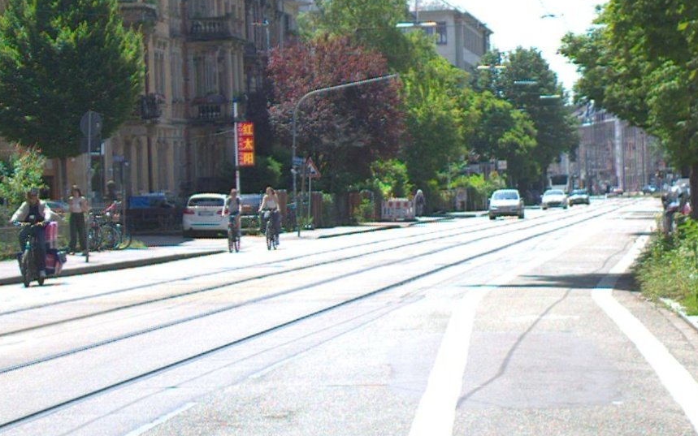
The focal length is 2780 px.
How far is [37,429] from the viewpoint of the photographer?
59.0 feet

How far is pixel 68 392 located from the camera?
21.0 m

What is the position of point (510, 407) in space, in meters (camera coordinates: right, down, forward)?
(1.08, 1.26, 18.72)

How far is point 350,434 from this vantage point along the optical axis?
55.9ft

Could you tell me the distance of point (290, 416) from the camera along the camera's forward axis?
18448 millimetres

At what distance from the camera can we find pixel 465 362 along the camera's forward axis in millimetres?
22788

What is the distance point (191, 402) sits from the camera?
19.4 m

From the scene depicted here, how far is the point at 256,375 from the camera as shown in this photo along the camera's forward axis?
72.4 feet

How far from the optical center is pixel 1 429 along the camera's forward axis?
18.0m

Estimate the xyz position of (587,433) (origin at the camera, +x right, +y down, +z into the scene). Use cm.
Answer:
(146, 131, 1706)

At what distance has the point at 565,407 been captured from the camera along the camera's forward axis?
61.3 feet

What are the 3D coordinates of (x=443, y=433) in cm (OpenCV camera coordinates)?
(57, 131, 1698)
